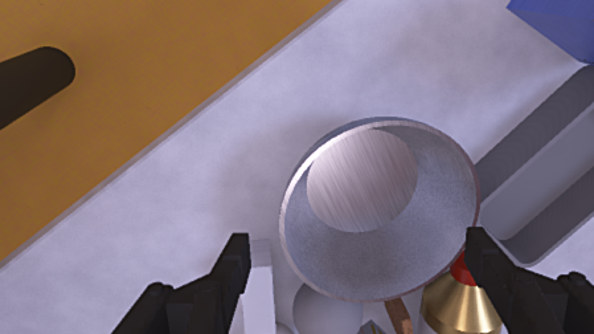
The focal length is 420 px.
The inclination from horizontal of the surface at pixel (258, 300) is 0 degrees.
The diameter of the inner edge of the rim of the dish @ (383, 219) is 134 millimetres.
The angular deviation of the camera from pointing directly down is 26 degrees.
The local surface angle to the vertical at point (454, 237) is 11 degrees.
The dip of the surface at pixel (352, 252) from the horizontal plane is 60 degrees.
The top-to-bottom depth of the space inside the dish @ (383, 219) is 53 millimetres.
